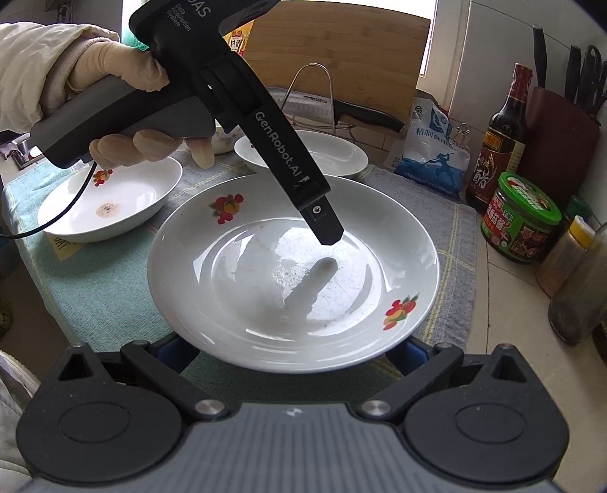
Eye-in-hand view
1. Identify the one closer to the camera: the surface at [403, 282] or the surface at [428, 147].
surface at [403, 282]
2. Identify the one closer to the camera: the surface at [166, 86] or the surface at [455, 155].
surface at [166, 86]
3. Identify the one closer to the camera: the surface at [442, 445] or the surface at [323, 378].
surface at [442, 445]
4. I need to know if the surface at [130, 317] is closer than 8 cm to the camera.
No
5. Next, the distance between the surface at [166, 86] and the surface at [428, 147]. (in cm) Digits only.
38.6
